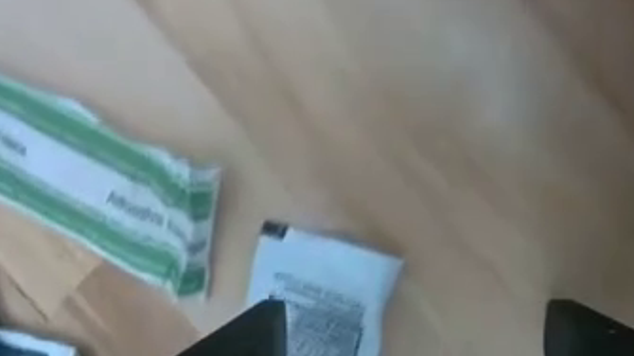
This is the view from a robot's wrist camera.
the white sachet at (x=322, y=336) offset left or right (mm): left: 18
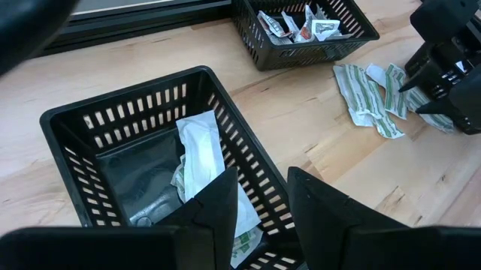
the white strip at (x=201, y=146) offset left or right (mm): left: 42
